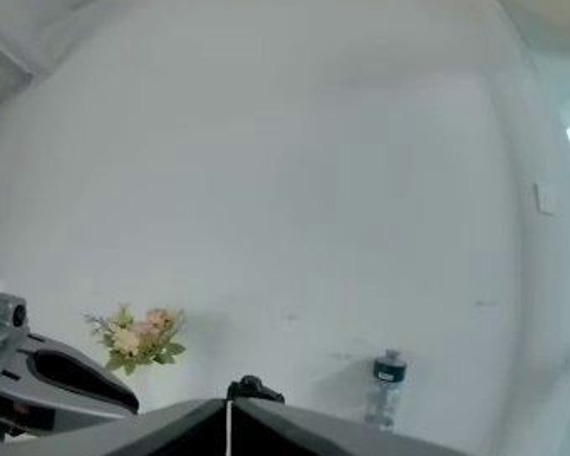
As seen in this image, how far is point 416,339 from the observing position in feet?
1.774

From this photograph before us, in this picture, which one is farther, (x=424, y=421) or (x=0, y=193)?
(x=0, y=193)

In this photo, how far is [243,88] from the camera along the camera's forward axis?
27.81 inches

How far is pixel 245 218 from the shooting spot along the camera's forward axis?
0.610 m

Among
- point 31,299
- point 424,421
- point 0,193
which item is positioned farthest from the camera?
point 0,193

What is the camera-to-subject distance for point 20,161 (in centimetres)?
69.1

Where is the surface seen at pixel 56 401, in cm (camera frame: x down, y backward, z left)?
(10.3, -9.0, 13.7)

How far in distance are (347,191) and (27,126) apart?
1.292 meters

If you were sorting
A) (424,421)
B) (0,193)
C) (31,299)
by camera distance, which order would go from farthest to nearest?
1. (0,193)
2. (31,299)
3. (424,421)

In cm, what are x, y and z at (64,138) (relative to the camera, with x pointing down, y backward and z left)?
(-37.0, -69.9, 77.1)

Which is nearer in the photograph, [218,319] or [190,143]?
[218,319]

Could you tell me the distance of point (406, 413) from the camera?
49.5 centimetres

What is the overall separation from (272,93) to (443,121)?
480 millimetres

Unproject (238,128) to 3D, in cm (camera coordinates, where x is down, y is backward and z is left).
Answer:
(-27.3, -67.2, 11.7)

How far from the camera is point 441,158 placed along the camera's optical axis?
2.127 ft

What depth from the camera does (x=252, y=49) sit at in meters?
0.746

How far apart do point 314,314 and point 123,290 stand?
500 mm

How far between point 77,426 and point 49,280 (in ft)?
2.555

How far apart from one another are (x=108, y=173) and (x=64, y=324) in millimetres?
492

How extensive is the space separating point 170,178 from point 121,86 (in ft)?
1.523

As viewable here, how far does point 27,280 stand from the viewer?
57.1 cm

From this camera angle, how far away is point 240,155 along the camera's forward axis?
2.139ft

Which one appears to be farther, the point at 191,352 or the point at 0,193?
the point at 0,193
